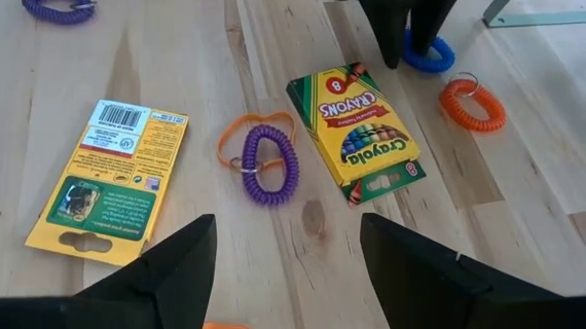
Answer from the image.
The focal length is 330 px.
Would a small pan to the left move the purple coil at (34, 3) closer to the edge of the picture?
no
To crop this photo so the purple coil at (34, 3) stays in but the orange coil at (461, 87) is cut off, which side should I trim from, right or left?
right
